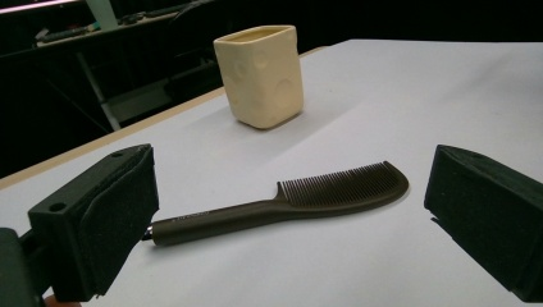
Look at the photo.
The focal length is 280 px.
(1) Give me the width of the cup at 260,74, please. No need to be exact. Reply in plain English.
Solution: 4 inches or so.
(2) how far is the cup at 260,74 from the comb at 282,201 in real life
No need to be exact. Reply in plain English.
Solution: My estimate is 6 inches.
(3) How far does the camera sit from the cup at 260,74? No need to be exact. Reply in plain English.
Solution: Close to 12 inches.
